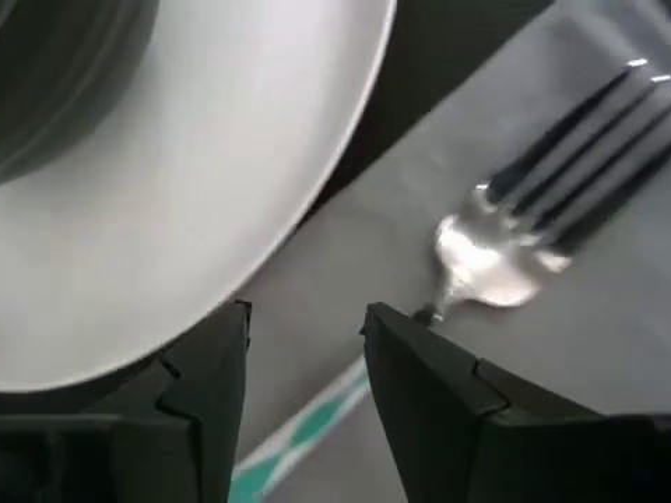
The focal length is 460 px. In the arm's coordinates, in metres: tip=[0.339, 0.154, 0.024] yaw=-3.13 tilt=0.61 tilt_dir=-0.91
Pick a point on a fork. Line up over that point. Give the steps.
Fork: at (552, 196)
Where the gripper would land: (346, 322)
Offset right in the picture ≈ 0.056 m
Offset up in the picture ≈ 0.034 m
Picture right, in the arm's axes = (cos(yaw), sin(yaw)) = (cos(-3.13), sin(-3.13)) = (-1.000, -0.012)
Picture up, in the arm's axes = (-sin(yaw), cos(yaw)) = (0.012, -1.000)
Move = offset right · picture right + offset up · picture up = 0.056 · (-1.000, -0.012) + 0.034 · (0.012, -1.000) = (-0.056, -0.035) m
Target = tip + move = (0.339, 0.154) + (-0.056, -0.035) = (0.283, 0.119) m
Distance to move = √((-0.056)² + (-0.035)²) = 0.066 m
Already lined up (within 0.02 m)? 0.066 ≥ 0.02, so no
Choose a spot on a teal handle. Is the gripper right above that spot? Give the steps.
Teal handle: at (309, 411)
Where the gripper would land: (346, 322)
Offset right in the picture ≈ -0.010 m
Offset up in the picture ≈ -0.025 m
Picture right, in the arm's axes = (cos(yaw), sin(yaw)) = (cos(-3.13), sin(-3.13)) = (-1.000, -0.012)
Picture up, in the arm's axes = (-sin(yaw), cos(yaw)) = (0.012, -1.000)
Move = offset right · picture right + offset up · picture up = -0.010 · (-1.000, -0.012) + (-0.025) · (0.012, -1.000) = (0.010, 0.025) m
Target = tip + move = (0.339, 0.154) + (0.010, 0.025) = (0.349, 0.179) m
Distance to move = √(0.010² + 0.025²) = 0.027 m
Lined up (within 0.02 m)? 0.027 ≥ 0.02, so no
